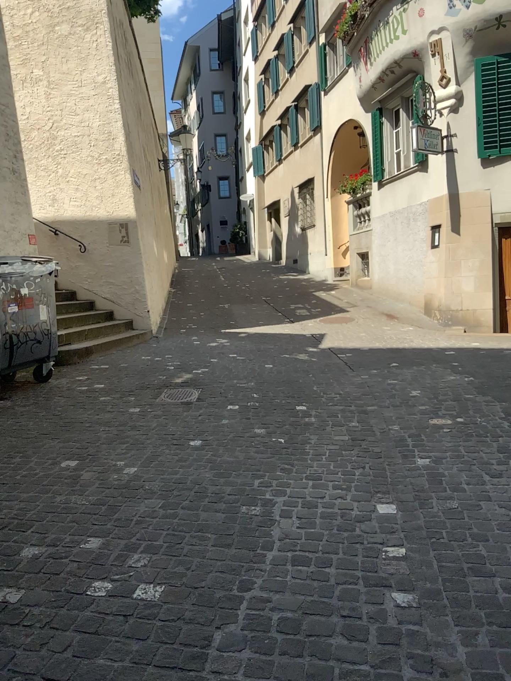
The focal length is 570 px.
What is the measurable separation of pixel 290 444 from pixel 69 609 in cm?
204

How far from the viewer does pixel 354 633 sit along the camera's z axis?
1.96 meters

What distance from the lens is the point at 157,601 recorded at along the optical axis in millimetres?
2162

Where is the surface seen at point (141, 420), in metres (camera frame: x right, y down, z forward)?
(-0.92, 0.65, 4.53)

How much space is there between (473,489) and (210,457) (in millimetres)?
1593

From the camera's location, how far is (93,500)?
305cm

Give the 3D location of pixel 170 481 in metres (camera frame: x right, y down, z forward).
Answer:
(-0.50, 0.82, 3.28)

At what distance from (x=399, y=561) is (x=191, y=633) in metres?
0.92

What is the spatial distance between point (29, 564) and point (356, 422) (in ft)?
8.63

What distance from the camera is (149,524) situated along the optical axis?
2.76 m

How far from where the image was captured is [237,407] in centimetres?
494

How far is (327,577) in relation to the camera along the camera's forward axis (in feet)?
7.50

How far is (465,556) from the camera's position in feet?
7.86

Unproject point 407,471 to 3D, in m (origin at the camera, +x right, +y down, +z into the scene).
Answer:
(0.89, 0.78, 3.35)

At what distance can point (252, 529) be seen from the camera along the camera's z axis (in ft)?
8.84

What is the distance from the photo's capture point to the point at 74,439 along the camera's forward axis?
13.4ft

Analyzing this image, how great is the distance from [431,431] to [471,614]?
2116 mm
